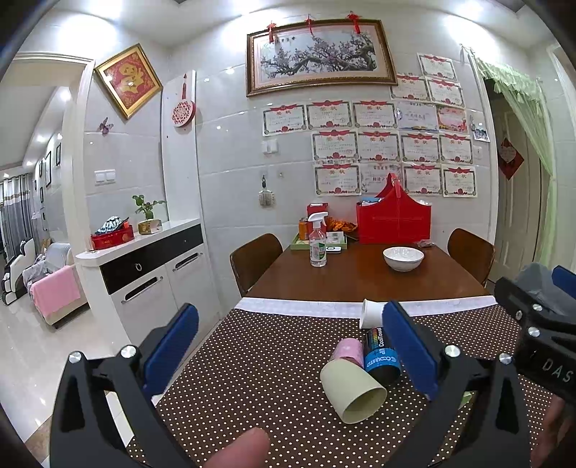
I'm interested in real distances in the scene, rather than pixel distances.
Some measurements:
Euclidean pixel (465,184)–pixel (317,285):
1.208 m
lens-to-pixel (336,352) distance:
0.362 m
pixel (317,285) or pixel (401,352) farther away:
pixel (317,285)
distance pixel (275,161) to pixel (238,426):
1.338 m
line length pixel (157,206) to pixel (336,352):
1.650 m
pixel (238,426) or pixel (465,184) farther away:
pixel (465,184)
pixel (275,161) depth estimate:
1.330 m
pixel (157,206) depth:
1.491 m
